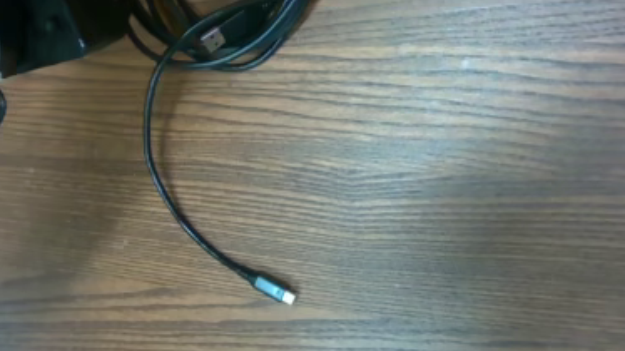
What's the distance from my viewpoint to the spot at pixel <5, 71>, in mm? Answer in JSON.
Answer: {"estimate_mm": 235}
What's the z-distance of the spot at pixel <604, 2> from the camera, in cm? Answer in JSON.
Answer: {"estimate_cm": 28.5}
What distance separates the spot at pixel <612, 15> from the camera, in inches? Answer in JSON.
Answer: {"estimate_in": 11.2}
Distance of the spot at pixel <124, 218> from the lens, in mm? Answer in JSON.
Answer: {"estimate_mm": 386}
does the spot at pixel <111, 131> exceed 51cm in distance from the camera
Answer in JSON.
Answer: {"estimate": false}
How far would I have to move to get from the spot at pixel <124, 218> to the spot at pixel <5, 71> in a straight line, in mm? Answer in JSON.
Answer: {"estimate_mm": 170}
